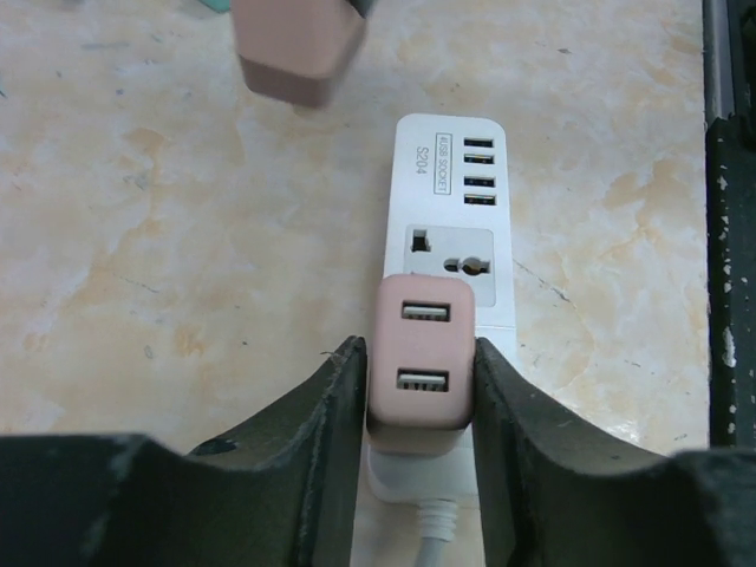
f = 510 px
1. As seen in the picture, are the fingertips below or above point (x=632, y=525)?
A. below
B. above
B.
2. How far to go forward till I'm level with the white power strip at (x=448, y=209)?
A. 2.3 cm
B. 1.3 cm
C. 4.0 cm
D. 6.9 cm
D.
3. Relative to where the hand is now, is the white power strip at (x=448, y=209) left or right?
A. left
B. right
B.
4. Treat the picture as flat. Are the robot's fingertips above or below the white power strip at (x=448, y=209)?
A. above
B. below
B.
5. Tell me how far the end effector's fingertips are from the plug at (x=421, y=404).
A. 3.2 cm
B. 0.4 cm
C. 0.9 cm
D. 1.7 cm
A.
